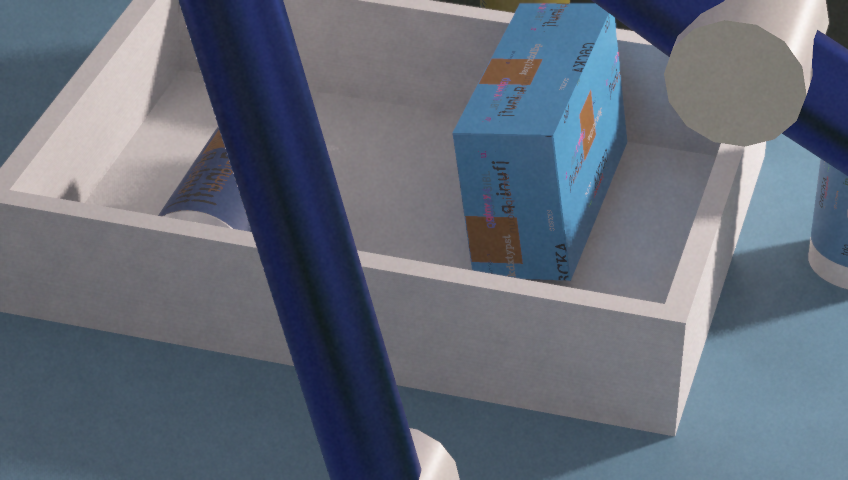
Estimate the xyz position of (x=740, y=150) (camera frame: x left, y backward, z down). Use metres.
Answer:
(-0.183, -1.489, -0.052)

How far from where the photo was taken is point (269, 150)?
1.038 m

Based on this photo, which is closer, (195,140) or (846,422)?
(846,422)

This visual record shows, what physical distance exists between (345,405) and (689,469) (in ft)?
1.053

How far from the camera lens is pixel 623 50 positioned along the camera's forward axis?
1.598 m

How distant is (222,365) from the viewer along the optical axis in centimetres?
143.0

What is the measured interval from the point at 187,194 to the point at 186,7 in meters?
0.444

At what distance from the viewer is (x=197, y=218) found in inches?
56.39

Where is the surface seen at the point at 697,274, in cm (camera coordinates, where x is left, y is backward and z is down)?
(-14.7, -138.2, 1.9)

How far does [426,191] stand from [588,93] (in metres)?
0.129

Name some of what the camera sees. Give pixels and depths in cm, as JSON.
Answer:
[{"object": "box", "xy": [541, 141], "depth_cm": 143.9}]

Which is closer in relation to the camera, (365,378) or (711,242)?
(365,378)

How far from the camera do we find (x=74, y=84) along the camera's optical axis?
1.535m

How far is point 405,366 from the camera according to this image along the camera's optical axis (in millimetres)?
1410

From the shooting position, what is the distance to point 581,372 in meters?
1.380

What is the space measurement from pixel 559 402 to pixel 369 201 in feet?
0.761

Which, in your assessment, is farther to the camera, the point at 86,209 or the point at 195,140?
the point at 195,140

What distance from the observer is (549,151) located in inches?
56.74
